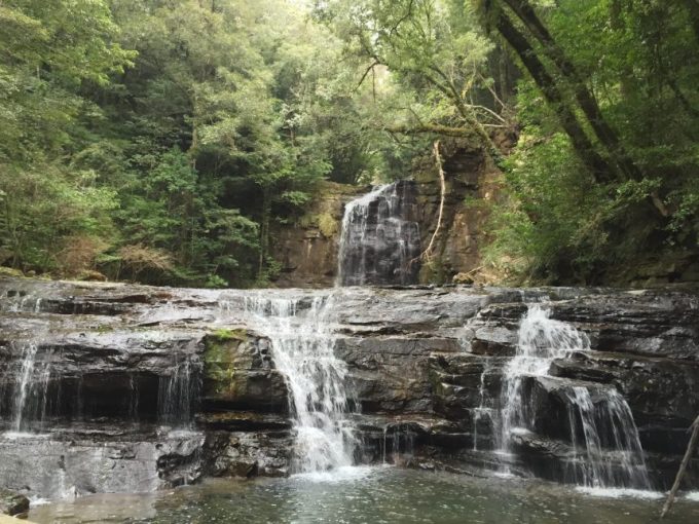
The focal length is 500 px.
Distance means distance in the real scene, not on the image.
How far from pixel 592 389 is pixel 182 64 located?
66.5 ft

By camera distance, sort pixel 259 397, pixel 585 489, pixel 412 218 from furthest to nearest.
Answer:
pixel 412 218 > pixel 259 397 > pixel 585 489

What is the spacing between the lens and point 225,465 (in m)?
7.34

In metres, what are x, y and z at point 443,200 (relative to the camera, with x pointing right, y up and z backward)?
(3.68, 2.39, -19.48)

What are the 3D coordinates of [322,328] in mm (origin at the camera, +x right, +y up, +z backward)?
(-584, -1422, -10680)

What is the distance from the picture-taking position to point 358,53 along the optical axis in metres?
15.4

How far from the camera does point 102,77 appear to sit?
48.7 feet

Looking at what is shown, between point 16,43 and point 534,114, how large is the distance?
39.6 feet

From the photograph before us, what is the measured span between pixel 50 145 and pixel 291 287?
34.1ft

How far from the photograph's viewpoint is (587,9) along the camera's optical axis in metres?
9.73

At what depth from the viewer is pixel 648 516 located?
18.8 ft

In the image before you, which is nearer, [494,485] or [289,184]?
[494,485]

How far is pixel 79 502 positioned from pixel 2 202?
10248 millimetres

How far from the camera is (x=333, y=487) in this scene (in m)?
6.75

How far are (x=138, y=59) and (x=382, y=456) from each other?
815 inches

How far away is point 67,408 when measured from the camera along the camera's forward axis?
7.98 metres

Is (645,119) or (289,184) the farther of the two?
(289,184)

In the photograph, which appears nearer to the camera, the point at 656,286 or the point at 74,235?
the point at 656,286

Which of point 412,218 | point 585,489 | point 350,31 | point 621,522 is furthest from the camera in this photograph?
point 412,218

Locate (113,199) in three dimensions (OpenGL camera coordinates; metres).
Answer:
(-8.06, 2.12, -17.02)

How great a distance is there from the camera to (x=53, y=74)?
18078mm

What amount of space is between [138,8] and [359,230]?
43.0 ft

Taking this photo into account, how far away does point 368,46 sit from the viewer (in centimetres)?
1512
